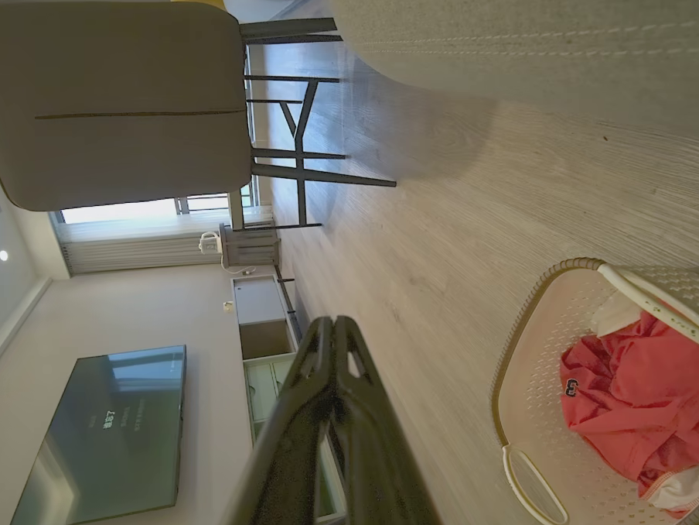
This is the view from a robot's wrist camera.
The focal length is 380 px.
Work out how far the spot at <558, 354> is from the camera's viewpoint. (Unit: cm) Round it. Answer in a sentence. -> The distance from the camera to the spot at <558, 354> is 49 cm.
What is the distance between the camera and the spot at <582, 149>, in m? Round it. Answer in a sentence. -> The distance from the camera to the spot at <582, 149> is 0.53 m.
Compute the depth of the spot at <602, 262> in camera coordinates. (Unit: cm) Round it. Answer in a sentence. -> From the lens, the spot at <602, 262> is about 36 cm away.
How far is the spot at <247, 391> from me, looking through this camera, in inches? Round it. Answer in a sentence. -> The camera is separated from the spot at <247, 391> by 78 in.
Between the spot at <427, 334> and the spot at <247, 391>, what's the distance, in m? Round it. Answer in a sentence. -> The spot at <247, 391> lies at a distance from the spot at <427, 334> of about 1.30 m.
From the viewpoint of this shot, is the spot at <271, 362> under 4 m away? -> yes
